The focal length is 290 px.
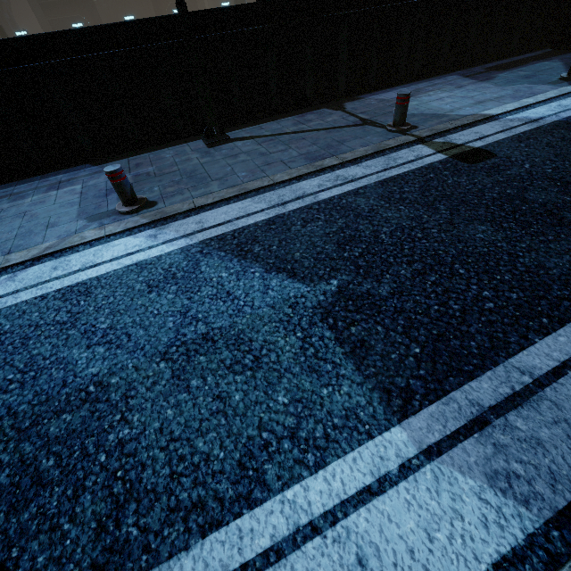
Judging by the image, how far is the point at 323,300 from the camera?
2.65m

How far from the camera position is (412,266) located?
2.85 meters

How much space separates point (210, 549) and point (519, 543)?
158 cm

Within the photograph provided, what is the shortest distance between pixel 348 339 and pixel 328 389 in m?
0.46

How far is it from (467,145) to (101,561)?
249 inches

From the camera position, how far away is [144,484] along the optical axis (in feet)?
5.75

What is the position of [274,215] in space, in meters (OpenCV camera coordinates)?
(-0.15, -0.93, 3.78)

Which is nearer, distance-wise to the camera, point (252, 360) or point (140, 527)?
point (140, 527)

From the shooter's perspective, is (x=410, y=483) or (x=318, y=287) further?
(x=318, y=287)

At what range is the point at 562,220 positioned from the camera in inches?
122

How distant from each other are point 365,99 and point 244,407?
26.0 ft

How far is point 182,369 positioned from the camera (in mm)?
2289

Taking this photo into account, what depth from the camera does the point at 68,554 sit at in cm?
156

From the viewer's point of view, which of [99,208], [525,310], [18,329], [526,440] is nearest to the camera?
[526,440]

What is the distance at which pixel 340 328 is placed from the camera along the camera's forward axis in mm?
2412

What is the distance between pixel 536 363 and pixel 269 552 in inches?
83.4

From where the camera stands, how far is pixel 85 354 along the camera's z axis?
249 centimetres

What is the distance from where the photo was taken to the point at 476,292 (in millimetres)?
2537

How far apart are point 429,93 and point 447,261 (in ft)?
21.1

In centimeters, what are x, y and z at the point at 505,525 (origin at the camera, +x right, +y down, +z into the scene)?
(114, 124, 148)

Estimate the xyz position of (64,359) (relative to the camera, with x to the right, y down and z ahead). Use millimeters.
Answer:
(-1914, 646, 2475)

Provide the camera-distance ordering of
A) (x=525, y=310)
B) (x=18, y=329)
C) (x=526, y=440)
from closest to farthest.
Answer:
1. (x=526, y=440)
2. (x=525, y=310)
3. (x=18, y=329)

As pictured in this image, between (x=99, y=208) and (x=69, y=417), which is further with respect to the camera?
(x=99, y=208)
